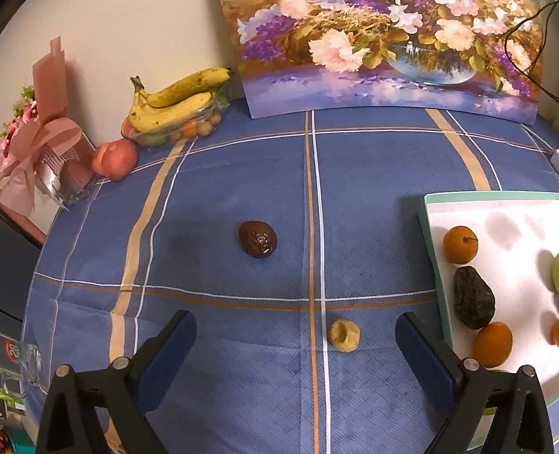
### Find the distance between the flower painting at (388, 44) and the camera. Roughly is fine. Spell it out.
Twenty-five centimetres.

### Which of these two is further from the camera: the small tan fruit at (343, 335), point (354, 115)?
Point (354, 115).

### How far does the dark brown fruit at (257, 238) lie from the point of view of this shot? Roughly is fine. Spell it out.
Twenty-one centimetres.

### Between point (342, 151) and point (188, 368), what's closest to the camera?
Point (188, 368).

### Pick the farther one: point (487, 203) or point (231, 426).
Point (487, 203).

### What is the depth value of point (481, 311)? Roughly is fine. Spell it out.
Twelve centimetres.

